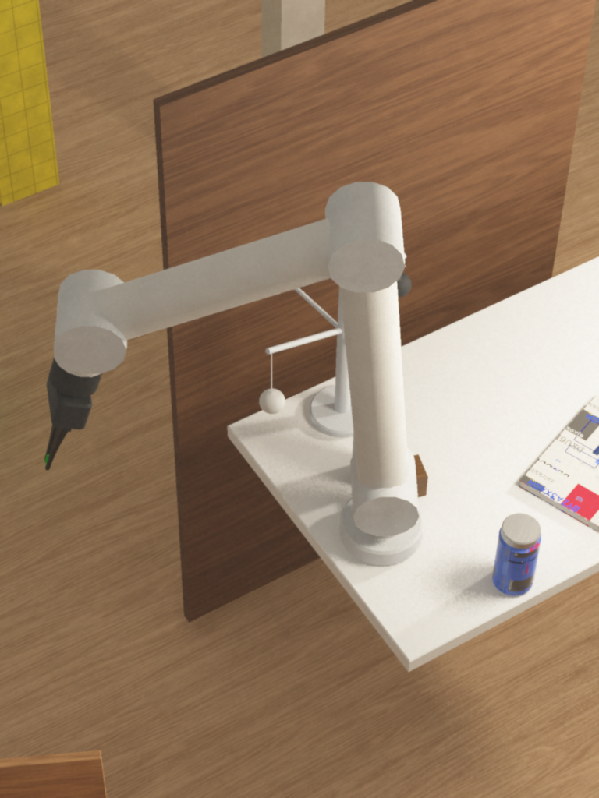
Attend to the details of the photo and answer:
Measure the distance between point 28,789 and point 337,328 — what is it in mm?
843

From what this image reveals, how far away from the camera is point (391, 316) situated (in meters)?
2.551

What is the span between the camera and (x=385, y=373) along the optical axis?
2.623m

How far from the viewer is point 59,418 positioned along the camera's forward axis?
2.682m

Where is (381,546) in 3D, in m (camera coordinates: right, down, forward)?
(0.124, 0.226, 2.897)

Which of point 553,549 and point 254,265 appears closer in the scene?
point 254,265

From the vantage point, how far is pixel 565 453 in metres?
3.045

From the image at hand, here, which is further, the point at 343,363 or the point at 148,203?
the point at 148,203

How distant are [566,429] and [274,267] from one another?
0.789m

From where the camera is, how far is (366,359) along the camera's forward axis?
2597 millimetres

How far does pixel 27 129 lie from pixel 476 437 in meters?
1.752

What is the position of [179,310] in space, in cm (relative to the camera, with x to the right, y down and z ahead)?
(-16.1, -11.9, 254.9)

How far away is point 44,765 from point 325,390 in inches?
33.02

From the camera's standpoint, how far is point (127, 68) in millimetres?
4875

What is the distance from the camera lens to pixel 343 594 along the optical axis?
3.806 metres

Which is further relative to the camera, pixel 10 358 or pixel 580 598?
pixel 10 358

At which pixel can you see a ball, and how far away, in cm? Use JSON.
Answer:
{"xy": [271, 401], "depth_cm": 291.1}

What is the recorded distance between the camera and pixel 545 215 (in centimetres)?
348.1
